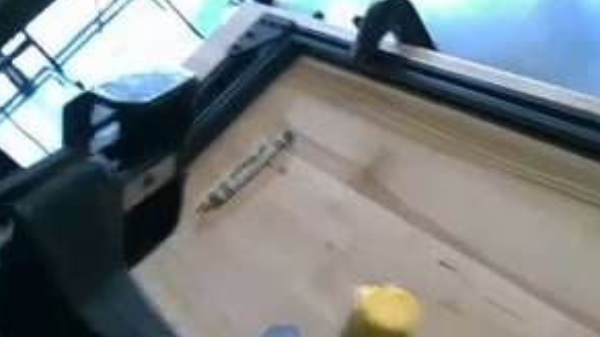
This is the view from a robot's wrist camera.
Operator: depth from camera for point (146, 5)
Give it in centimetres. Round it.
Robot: 340 cm.
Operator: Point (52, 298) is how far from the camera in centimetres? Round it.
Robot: Roughly 12 cm from the viewpoint.
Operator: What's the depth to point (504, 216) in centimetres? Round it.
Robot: Close to 42 cm.
